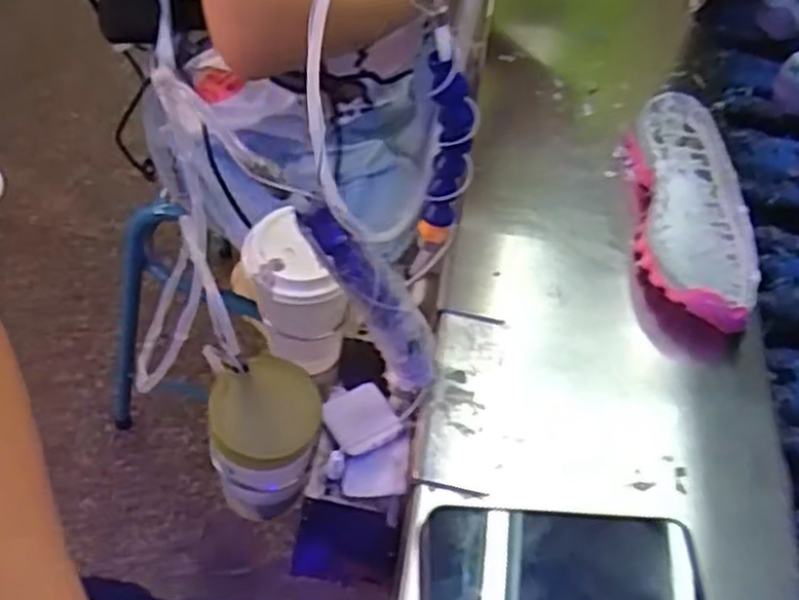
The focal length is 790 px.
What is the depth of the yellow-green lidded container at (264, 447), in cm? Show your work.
Opposite edges: (263, 354), (263, 520)
True span: about 11.8 cm
Span in the image = 520 - 354 = 166 px
Distance from the camera = focal length * true span / span in the image = 790 * 11.8 / 166 = 56.2 cm
